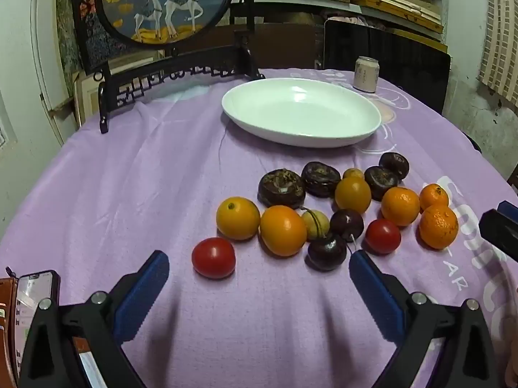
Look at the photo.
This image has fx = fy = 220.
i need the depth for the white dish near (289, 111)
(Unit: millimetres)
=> 359 millimetres
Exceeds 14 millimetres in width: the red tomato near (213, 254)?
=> Yes
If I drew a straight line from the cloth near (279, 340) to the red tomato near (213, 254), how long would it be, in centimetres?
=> 7.5 centimetres
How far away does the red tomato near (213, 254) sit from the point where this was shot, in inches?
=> 5.7 inches
